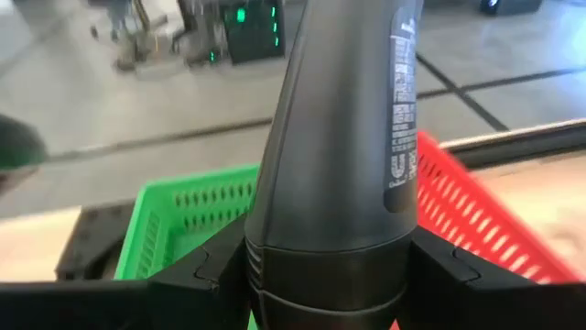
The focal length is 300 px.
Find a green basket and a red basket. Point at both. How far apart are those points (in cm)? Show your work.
Green basket: pixel (186, 206), depth: about 23.1 cm
Red basket: pixel (462, 214), depth: about 20.9 cm
Difference across the image: about 20.4 cm
Depth difference = 23.1 - 20.9 = 2.2 cm
Straight-line distance = sqrt(difference across the image^2 + depth difference^2) = sqrt(20.4^2 + 2.2^2) = 20.5 cm
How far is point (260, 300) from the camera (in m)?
0.071
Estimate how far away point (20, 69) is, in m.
2.961
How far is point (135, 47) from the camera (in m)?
3.075
